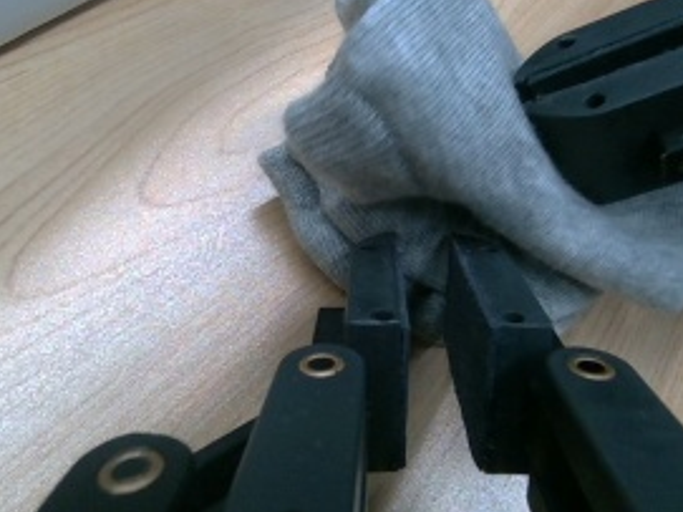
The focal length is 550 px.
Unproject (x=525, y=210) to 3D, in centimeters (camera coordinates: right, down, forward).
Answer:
(3.0, -0.7, 8.6)

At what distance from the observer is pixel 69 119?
0.121m

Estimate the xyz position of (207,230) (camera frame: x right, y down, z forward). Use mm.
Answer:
(-27, -5, 115)

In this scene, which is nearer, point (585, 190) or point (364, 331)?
point (364, 331)

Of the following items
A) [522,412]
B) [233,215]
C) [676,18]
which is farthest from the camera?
[233,215]

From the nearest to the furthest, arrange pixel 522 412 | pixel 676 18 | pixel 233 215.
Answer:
pixel 522 412 → pixel 676 18 → pixel 233 215

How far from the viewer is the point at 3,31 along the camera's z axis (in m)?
0.123

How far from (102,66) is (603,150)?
112 mm

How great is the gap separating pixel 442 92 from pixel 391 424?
0.160 ft

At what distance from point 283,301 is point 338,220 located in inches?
0.88

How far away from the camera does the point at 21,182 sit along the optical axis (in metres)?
0.112

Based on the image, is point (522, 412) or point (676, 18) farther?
point (676, 18)

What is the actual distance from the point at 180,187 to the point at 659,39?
9.4cm

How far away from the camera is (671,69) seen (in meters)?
0.075

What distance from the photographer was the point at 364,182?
0.084 meters

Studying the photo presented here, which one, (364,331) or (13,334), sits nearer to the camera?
(364,331)

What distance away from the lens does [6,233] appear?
0.347 feet

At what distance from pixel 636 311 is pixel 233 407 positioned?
3.72 inches

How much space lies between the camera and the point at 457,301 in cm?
7.9

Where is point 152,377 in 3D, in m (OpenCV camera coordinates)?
(-0.033, 0.021, 0.098)

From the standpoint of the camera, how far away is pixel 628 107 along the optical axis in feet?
0.239

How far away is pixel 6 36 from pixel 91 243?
0.183 ft

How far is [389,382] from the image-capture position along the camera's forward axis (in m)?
0.064
